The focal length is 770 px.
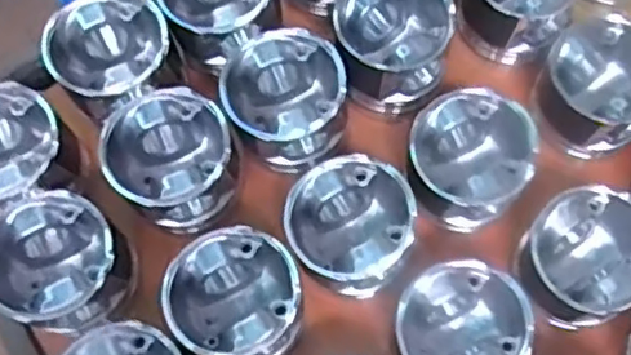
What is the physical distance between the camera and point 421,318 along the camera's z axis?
21.67 inches

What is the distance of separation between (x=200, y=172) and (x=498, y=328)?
0.814 feet

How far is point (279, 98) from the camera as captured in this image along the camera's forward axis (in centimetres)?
63.1

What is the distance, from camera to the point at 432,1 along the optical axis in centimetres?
63.3

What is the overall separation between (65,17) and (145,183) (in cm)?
14.3

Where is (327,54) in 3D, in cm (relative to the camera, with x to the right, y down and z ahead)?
(0.9, -9.6, 61.6)

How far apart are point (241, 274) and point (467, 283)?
16.8 centimetres

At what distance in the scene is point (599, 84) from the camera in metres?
0.63

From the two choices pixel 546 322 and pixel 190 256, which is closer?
pixel 190 256

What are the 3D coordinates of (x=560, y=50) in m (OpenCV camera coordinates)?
(0.191, -0.099, 0.595)

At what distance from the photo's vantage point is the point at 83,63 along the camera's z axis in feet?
2.13

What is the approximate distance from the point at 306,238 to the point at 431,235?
0.10 metres

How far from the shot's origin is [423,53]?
593 mm

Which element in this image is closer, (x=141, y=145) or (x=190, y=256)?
(x=190, y=256)

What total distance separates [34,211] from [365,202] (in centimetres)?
24.5

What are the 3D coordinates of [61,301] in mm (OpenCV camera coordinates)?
(-177, 87, 553)

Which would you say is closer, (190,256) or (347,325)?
(190,256)

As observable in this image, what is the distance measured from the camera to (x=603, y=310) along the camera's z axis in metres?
0.53

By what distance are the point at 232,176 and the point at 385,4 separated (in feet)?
0.61

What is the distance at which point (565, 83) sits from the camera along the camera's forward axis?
61.3 centimetres

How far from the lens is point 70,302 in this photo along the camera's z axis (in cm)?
55.6
